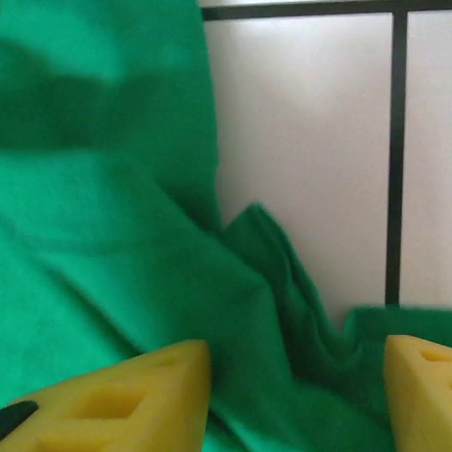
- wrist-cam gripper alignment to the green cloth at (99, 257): Left by 0.051 meters / up by 0.015 meters.
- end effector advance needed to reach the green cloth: 0.020 meters.
